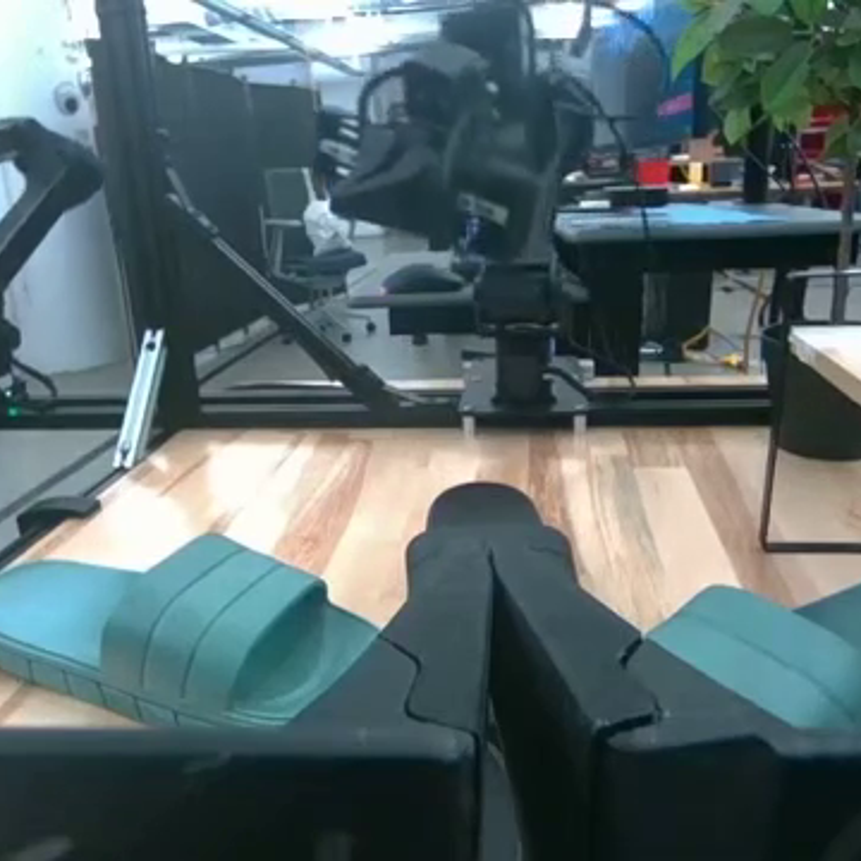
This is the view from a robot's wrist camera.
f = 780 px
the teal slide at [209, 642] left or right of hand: left
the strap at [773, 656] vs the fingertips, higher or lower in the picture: lower
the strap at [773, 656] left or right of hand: right
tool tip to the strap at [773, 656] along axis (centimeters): 16.2
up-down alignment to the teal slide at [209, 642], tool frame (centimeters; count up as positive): -16.1
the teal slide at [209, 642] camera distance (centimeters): 36.2
